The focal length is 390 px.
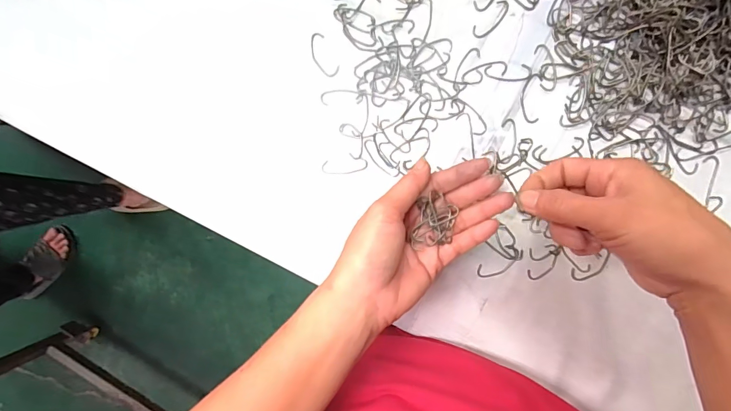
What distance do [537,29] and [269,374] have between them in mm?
324

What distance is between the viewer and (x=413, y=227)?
0.291 metres

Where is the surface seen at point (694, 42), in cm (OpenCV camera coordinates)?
(24.6, -12.2, 29.2)

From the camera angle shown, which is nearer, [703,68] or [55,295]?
[703,68]

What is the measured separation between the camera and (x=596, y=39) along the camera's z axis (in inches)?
12.22

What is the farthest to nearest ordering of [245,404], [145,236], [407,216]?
[145,236], [407,216], [245,404]

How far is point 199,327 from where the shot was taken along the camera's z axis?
4.039 ft

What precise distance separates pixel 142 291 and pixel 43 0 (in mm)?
1071

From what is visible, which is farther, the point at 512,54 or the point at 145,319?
the point at 145,319

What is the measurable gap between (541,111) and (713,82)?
0.125 metres

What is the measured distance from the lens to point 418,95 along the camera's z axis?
33.2 cm

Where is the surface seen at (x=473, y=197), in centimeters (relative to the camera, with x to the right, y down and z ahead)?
(7.9, -0.6, 28.7)

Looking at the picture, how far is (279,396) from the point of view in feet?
0.774

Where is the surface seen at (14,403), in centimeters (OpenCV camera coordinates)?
(-111.0, 62.6, 124.4)

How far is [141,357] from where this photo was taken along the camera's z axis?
128.1cm

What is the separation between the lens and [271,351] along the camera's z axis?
247 millimetres

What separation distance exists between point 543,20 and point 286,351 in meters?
0.315

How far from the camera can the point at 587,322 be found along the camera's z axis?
327 millimetres

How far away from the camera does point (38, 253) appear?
4.009 ft

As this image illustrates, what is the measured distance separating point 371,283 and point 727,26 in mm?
320

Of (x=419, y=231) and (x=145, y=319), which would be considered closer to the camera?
(x=419, y=231)

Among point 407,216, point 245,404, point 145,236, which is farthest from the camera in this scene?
point 145,236

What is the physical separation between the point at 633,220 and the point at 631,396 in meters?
0.206
